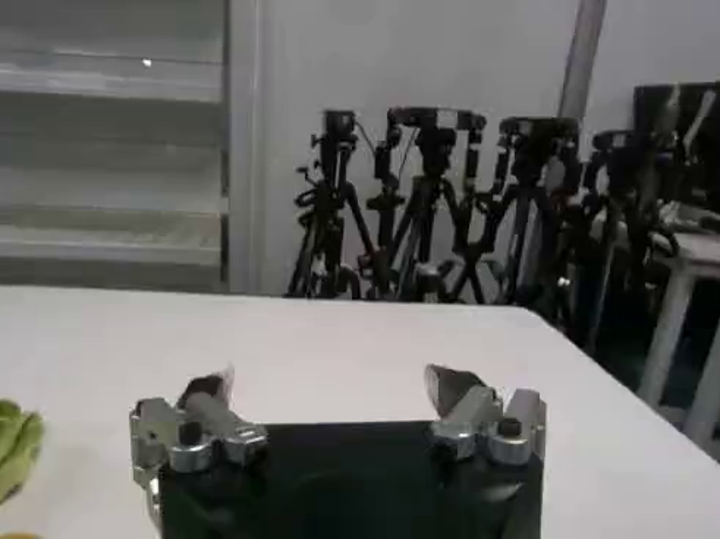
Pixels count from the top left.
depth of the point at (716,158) 1.43m
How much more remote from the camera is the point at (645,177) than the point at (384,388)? 0.83m
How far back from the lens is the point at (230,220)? 1.01m
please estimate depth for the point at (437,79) 1.65m
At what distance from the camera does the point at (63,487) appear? 0.31m
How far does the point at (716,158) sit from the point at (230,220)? 1.35m
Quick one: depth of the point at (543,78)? 1.70m
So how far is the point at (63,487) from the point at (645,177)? 1.42m
